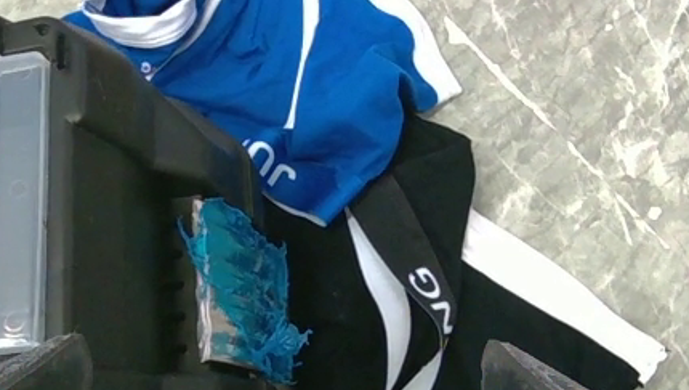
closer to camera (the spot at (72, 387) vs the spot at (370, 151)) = the spot at (72, 387)
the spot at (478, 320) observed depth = 37.6 cm
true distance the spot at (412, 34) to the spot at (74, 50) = 24.9 cm
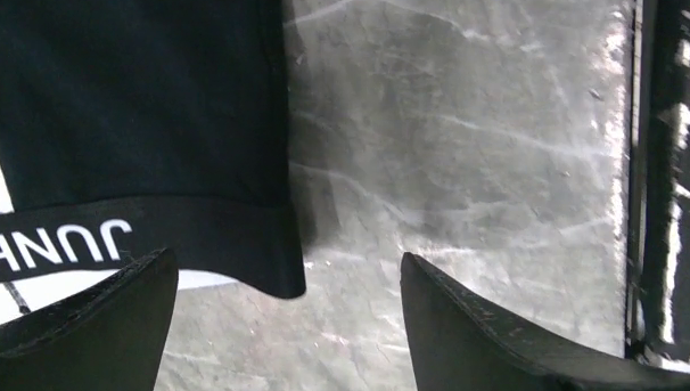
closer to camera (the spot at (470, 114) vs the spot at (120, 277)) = the spot at (120, 277)
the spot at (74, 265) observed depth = 19.0 cm
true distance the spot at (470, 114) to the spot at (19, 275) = 18.9 cm
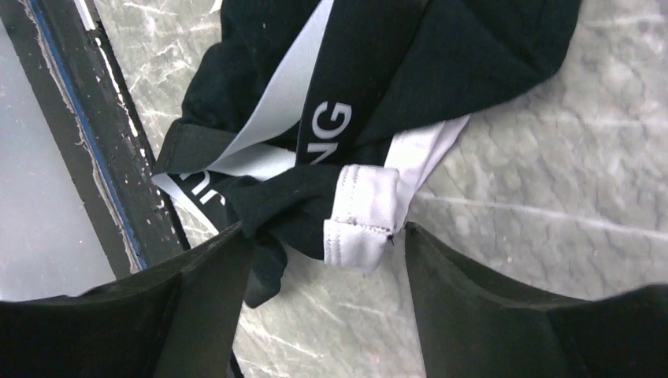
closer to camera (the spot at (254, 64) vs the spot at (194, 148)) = the spot at (254, 64)
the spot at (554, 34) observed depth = 10.9 cm
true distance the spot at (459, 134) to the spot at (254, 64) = 10.0 cm
